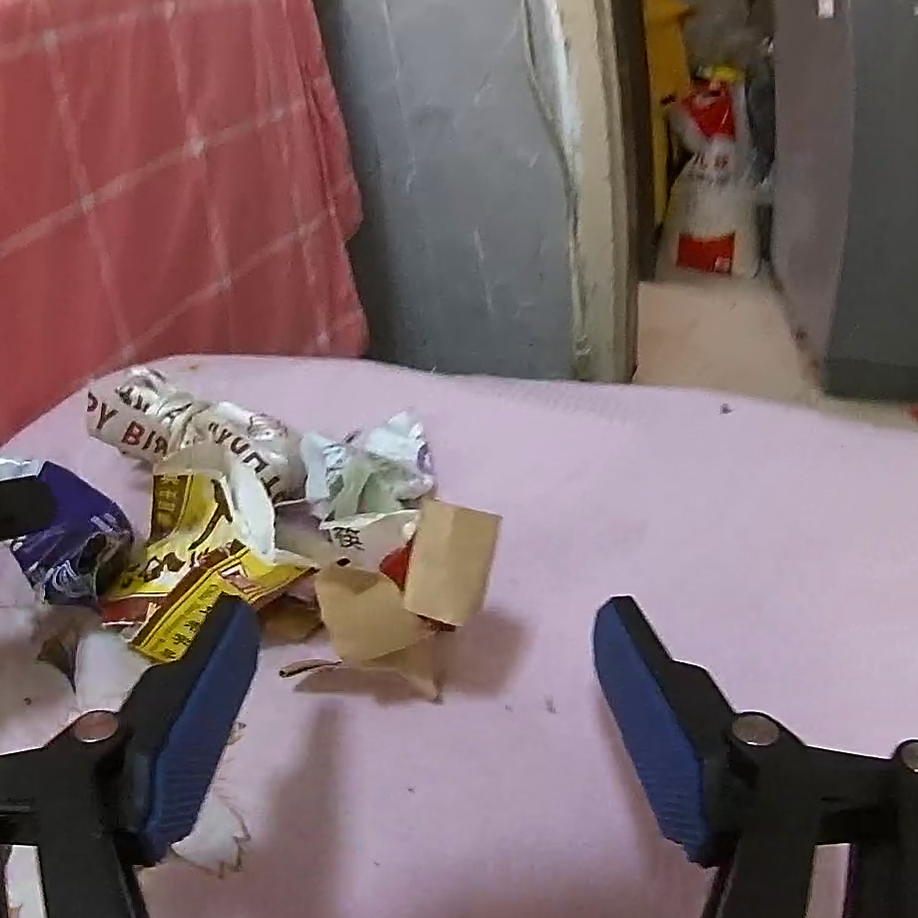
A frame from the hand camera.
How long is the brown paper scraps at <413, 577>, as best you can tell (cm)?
2.4 cm
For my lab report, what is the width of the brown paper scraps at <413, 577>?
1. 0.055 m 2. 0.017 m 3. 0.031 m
2
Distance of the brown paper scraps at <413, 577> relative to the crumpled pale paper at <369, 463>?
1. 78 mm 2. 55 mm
1
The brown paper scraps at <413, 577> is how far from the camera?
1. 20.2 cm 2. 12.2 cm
2
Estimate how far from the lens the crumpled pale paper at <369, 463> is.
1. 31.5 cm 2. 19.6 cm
2
